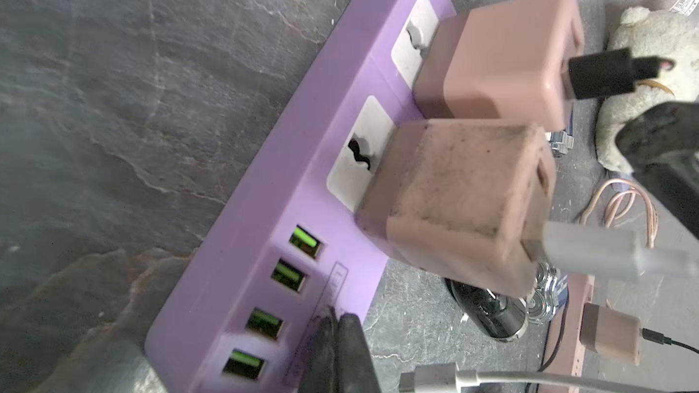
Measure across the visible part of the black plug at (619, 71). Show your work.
True span ≈ 1.2 cm
Opposite edges: (615, 49), (624, 93)
Span in the image = √((624 - 615)² + (93 - 49)²) = 45 px
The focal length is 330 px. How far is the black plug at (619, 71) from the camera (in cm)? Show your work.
Depth = focal length × true span / span in the image = 330 × 1.2 / 45 = 8.8 cm
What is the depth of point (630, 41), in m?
0.514
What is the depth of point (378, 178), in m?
0.106
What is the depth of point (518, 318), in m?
0.200
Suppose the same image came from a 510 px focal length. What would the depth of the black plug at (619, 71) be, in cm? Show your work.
Depth = focal length × true span / span in the image = 510 × 1.2 / 45 = 13.6 cm
